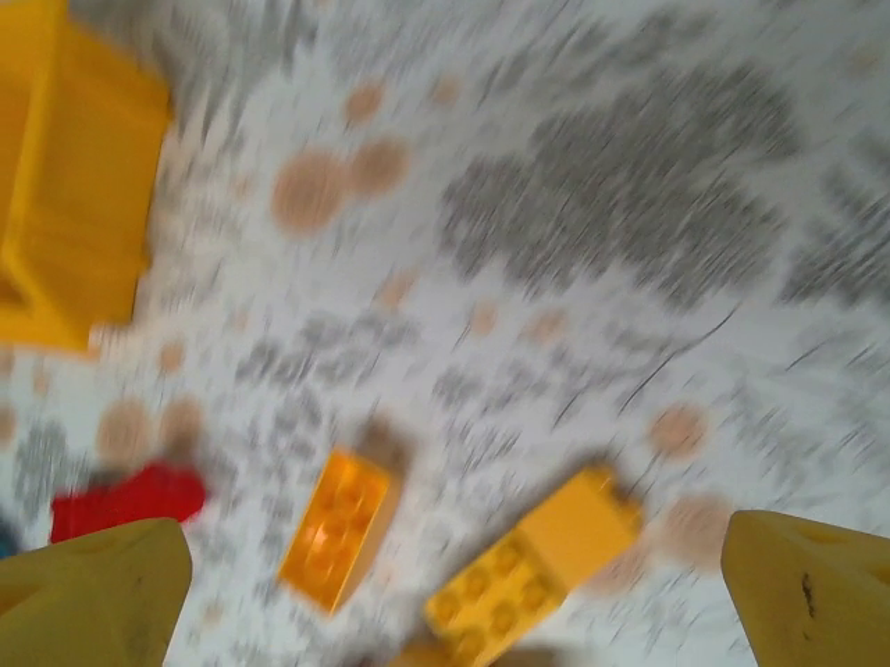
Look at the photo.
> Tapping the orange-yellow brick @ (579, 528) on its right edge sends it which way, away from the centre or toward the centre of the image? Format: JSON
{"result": "toward the centre"}
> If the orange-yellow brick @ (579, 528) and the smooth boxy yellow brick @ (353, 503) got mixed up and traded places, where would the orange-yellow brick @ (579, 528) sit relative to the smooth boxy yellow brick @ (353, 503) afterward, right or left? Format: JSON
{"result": "left"}
